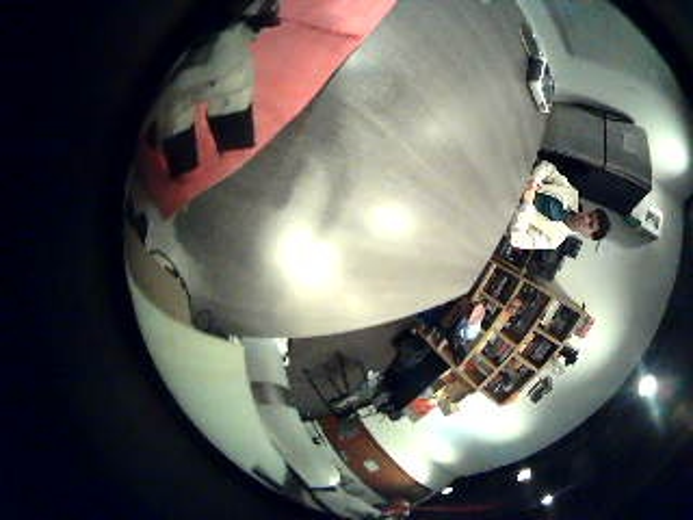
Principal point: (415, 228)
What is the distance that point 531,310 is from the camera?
1485 mm

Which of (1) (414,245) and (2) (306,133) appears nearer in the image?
(2) (306,133)

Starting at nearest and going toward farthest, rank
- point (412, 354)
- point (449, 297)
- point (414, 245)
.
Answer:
point (414, 245)
point (449, 297)
point (412, 354)

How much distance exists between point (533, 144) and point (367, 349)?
2.316 metres

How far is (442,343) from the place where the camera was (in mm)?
1954

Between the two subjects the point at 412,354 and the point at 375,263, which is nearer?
the point at 375,263

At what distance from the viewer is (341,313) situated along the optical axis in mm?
220

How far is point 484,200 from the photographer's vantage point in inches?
13.73

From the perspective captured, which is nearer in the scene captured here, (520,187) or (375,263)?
(375,263)

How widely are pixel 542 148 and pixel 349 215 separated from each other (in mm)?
1887

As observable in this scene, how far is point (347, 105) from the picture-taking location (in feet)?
0.420

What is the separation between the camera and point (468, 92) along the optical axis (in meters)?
0.206

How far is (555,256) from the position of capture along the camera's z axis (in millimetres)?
1403

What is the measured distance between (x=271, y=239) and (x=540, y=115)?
0.810m

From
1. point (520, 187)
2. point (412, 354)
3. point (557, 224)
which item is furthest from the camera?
point (412, 354)

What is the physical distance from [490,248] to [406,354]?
71.88 inches

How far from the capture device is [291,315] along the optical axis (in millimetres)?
168

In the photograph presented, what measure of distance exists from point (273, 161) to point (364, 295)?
21.4 centimetres

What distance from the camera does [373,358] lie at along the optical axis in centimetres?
176.7

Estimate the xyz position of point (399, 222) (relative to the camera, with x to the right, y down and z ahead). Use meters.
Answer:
(-0.023, -0.010, 0.226)

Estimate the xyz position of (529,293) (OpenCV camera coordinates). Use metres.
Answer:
(1.302, 0.740, 1.548)

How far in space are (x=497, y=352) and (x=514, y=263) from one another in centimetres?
110.3

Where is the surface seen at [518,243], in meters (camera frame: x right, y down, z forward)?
(0.681, 0.097, 0.965)
